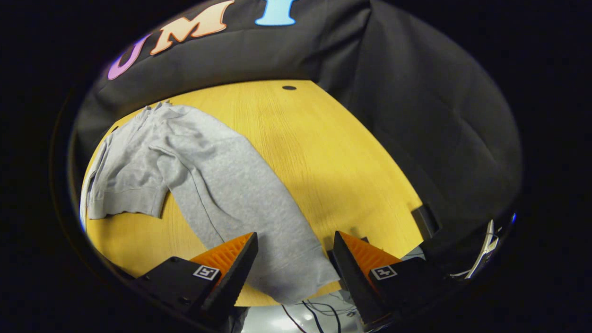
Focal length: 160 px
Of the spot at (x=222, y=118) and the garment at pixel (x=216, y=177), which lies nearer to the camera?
The garment at pixel (x=216, y=177) is closest.

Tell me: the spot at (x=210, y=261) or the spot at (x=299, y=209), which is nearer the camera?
I'd say the spot at (x=210, y=261).

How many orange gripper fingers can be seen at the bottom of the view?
There are two orange gripper fingers.

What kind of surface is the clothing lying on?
It is lying on a yellowish, wood-look tabletop.

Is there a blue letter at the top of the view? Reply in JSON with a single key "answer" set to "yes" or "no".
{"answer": "yes"}

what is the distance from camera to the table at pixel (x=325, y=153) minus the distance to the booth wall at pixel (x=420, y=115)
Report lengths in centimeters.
Something like -15.0 cm.

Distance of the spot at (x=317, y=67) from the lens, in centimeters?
Approximately 57.9 cm.

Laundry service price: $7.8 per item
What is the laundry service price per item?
$7.8 per item

